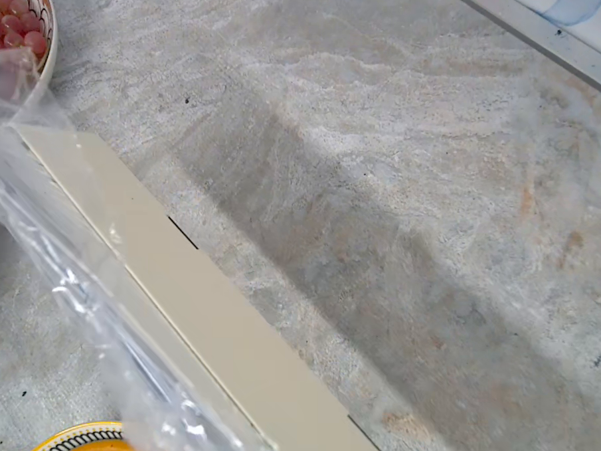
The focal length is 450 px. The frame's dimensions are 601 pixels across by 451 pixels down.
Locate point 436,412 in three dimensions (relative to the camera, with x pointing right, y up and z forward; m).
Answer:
(0.098, -0.127, 0.320)

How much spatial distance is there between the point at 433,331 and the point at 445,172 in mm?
121

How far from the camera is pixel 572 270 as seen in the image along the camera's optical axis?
332 mm

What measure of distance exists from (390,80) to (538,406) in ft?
0.88

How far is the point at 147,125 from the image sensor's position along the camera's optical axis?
0.43 m

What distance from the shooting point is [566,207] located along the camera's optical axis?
0.35 metres

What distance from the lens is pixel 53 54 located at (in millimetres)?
424

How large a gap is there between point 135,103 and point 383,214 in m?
0.26

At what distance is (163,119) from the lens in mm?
426

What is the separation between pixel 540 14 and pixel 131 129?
1.252ft

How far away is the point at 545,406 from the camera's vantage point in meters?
0.31

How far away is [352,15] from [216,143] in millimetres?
168

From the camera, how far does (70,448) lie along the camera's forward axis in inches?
12.87

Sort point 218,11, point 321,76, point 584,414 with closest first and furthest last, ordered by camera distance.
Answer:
point 584,414 → point 321,76 → point 218,11

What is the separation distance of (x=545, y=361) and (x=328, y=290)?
163mm

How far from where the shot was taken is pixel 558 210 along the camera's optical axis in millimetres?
346

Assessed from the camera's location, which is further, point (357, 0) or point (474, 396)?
point (357, 0)

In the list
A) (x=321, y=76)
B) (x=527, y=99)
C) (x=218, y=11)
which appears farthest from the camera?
(x=218, y=11)

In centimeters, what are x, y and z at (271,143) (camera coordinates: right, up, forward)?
(-2.7, 6.8, 40.1)

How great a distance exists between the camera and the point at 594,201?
34.4 centimetres

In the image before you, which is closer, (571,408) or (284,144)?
(571,408)

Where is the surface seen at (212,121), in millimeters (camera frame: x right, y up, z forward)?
(-83, 89, 417)
